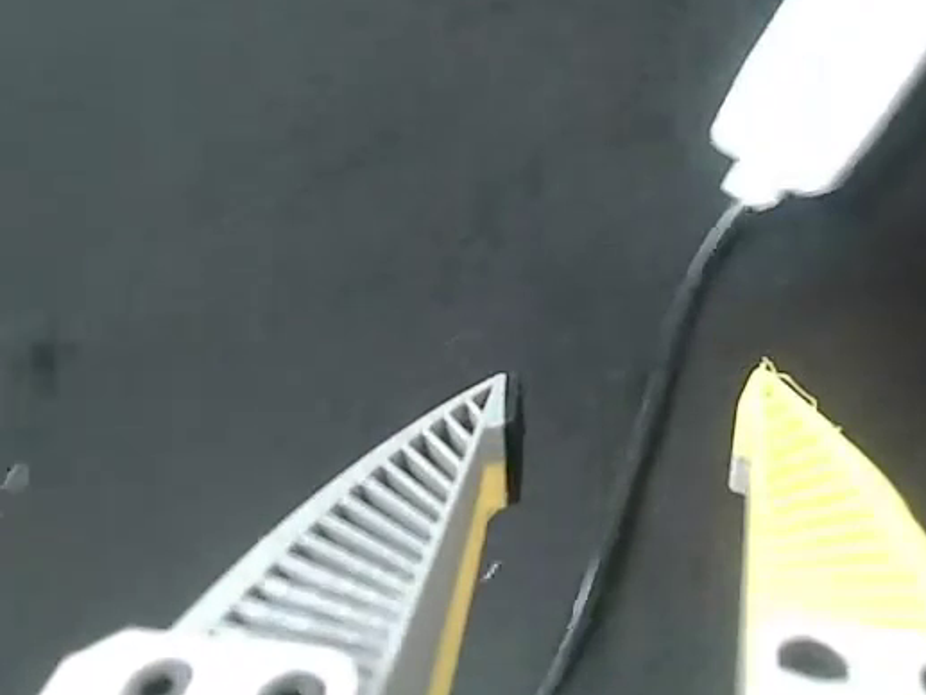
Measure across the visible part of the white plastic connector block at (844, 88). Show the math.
Real size ≈ 3.4 cm
Opposite edges: (762, 36), (891, 117)
Size in the image = sqrt((891 - 762)^2 + (117 - 36)^2) = 152 px
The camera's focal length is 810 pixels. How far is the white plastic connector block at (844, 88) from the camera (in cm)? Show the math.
Distance from the camera = focal length * real size / size in the image = 810 * 3.4 / 152 = 18.1 cm
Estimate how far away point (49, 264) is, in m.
0.295
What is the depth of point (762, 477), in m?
0.106
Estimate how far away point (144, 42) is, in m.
0.287
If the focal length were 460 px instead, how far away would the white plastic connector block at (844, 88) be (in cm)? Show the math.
Distance from the camera = focal length * real size / size in the image = 460 * 3.4 / 152 = 10.3 cm
